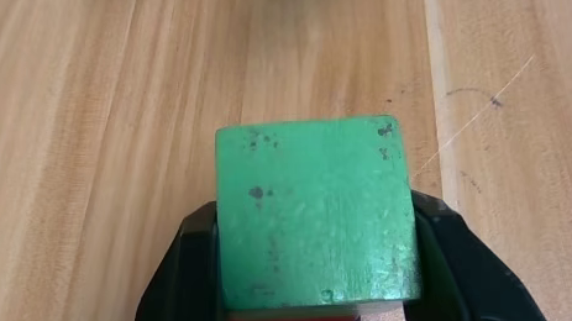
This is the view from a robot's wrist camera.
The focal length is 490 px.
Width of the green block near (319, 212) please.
4 cm
